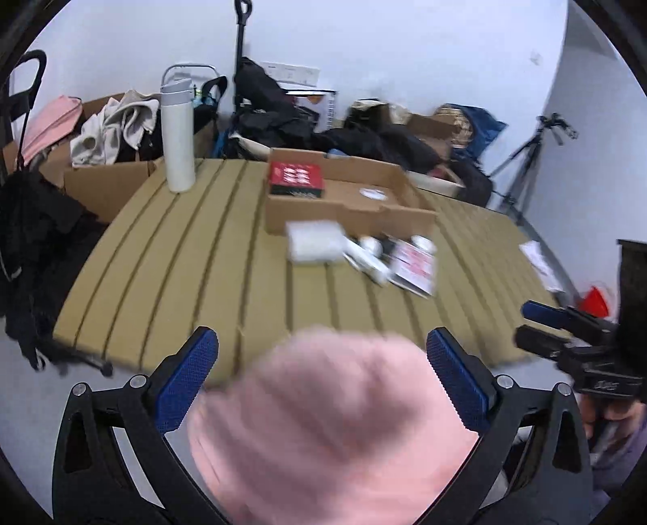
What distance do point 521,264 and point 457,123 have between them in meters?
0.711

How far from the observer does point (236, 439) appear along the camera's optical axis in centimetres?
16.2

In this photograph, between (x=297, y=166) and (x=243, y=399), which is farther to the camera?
(x=297, y=166)

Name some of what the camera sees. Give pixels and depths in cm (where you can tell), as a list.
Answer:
- tripod (526,162)
- pink cloth (340,420): 16.5 cm

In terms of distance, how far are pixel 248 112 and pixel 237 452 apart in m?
0.808

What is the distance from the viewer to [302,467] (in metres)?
0.143

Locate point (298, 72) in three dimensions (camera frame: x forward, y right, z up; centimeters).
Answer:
(83.5, -9.6, 77.4)

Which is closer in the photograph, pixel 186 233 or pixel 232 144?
pixel 186 233

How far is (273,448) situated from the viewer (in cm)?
15.6

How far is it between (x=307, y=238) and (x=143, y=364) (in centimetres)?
26.9

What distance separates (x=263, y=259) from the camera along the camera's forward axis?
35.2 centimetres

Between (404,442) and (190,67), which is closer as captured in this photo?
(404,442)

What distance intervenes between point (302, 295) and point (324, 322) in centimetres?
4.8

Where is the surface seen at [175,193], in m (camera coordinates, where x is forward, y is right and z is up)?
(0.425, -0.291, 0.126)

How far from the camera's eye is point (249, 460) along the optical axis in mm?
148

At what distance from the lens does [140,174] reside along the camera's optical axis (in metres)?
0.488

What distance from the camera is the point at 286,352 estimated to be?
21.2 cm

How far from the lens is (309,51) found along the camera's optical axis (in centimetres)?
76.7
